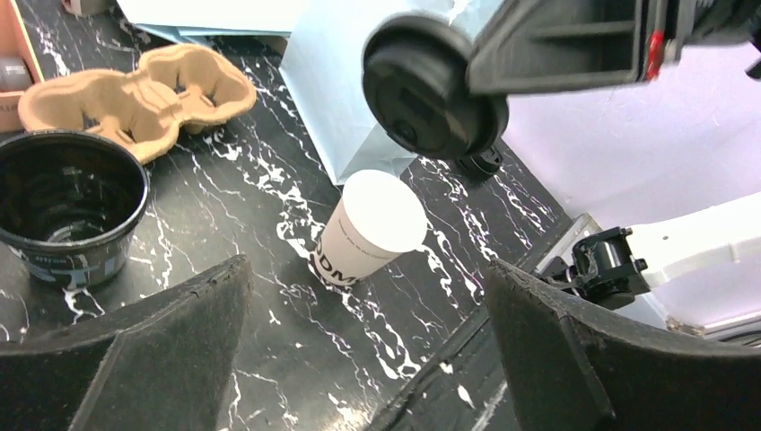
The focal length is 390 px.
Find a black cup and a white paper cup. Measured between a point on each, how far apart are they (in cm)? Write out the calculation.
Black cup: pixel (72, 177), depth ≈ 28.1 cm
White paper cup: pixel (376, 228), depth ≈ 34.0 cm
Gap in the image plane ≈ 22.6 cm
Depth gap = 34.0 - 28.1 = 5.9 cm
Straight-line distance = √(gap in the image plane² + depth gap²) = √(22.6² + 5.9²) = 23.4 cm
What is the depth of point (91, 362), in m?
0.07
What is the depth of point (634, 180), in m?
0.69
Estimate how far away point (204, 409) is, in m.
0.11
